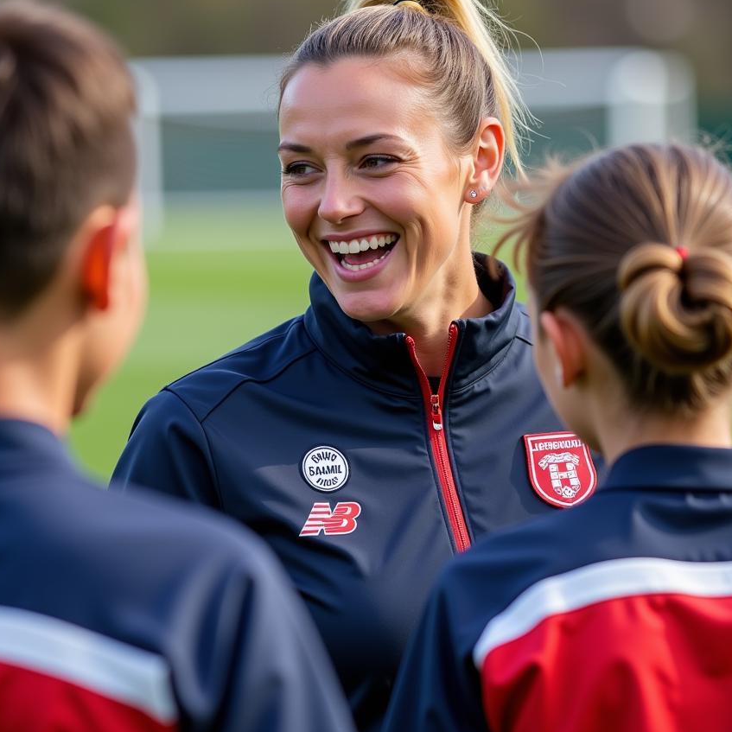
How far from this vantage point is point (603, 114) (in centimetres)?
5527

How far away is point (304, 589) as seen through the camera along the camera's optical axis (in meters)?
5.58

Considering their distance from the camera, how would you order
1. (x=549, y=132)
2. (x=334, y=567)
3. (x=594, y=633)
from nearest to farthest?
(x=594, y=633) → (x=334, y=567) → (x=549, y=132)

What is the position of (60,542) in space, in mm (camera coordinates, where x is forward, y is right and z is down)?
(3244, -342, 198)

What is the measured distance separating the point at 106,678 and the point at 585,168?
1.45 metres

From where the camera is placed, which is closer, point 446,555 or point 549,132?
point 446,555

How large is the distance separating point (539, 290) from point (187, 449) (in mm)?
1522

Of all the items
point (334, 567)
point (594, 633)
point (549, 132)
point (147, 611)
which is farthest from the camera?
point (549, 132)

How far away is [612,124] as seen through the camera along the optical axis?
5572cm

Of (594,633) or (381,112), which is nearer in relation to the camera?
(594,633)

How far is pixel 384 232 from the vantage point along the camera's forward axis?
258 inches

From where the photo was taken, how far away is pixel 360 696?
17.9ft

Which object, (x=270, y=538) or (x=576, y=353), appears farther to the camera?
(x=270, y=538)

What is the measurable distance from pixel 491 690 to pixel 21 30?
115cm

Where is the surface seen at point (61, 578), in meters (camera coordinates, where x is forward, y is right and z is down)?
(3.24, -0.34, 0.24)

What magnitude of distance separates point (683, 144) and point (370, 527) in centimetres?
148

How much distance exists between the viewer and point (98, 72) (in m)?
3.49

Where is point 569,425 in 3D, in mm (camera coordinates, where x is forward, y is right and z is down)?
(4476, 314, 92)

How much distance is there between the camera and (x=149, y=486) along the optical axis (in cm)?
574

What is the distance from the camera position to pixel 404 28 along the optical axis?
659 cm

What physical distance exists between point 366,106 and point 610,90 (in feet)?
168

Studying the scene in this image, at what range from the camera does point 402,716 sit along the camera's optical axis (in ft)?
14.2

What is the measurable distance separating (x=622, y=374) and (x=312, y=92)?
7.67 ft
